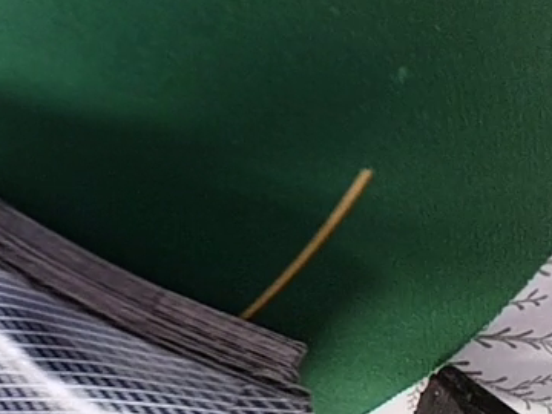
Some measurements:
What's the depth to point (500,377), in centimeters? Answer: ~10.2 cm
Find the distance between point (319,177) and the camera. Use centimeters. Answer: ~8.9 cm
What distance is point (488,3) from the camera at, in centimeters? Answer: ~7.0 cm
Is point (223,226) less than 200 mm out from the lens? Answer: Yep
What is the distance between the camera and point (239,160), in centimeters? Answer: ~9.1 cm
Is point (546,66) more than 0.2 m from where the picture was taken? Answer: Nope
